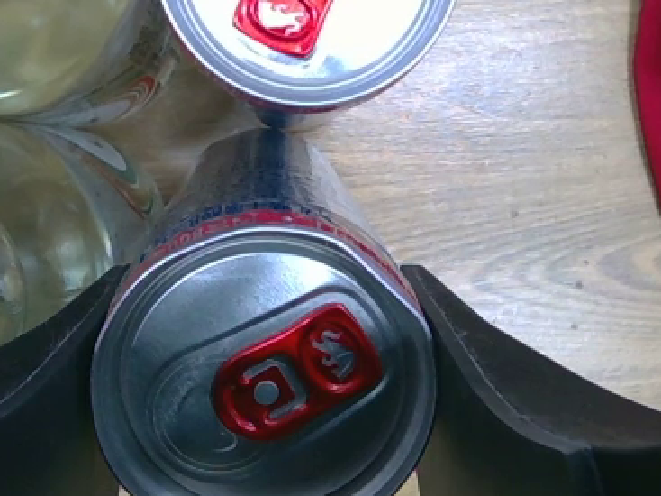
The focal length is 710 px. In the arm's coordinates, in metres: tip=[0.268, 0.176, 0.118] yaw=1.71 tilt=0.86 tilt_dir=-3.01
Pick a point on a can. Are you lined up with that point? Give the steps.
Can: pixel (265, 363)
Going straight down, the gripper lands at: (271, 285)
Gap right in the picture ≈ 0.000 m
Gap up in the picture ≈ -0.005 m
Picture right, in the arm's axes = (cos(yaw), sin(yaw)) = (cos(1.71), sin(1.71)) = (-0.139, 0.990)
Picture up, in the arm's axes = (-sin(yaw), cos(yaw)) = (-0.990, -0.139)
Move = gap right × picture right + gap up × picture up = 0.000 × (-0.139, 0.990) + (-0.005) × (-0.990, -0.139) = (0.005, 0.001) m
Target = tip + move = (0.268, 0.176) + (0.005, 0.001) = (0.273, 0.177) m
Length of the move = √(0.005² + 0.001²) = 0.005 m
Lined up (within 0.02 m)? 0.005 < 0.02, so yes
